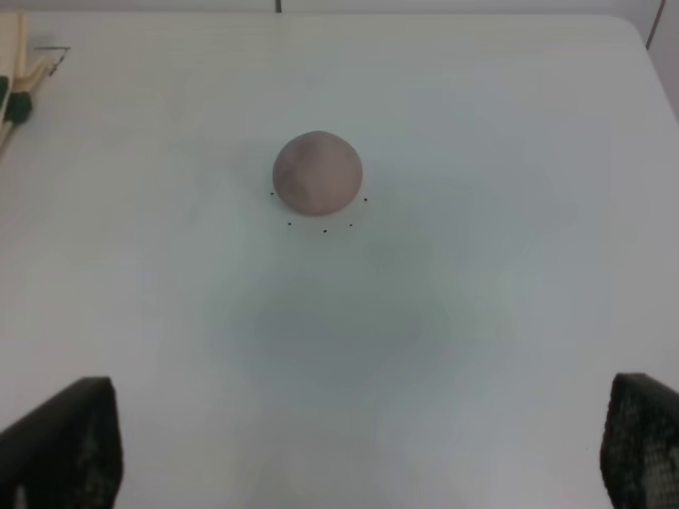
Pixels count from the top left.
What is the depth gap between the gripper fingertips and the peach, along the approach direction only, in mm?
The gripper's remaining advance to be level with the peach is 365 millimetres.
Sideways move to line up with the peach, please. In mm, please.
The lateral move that lines the hand up with the peach is 19 millimetres to the left.
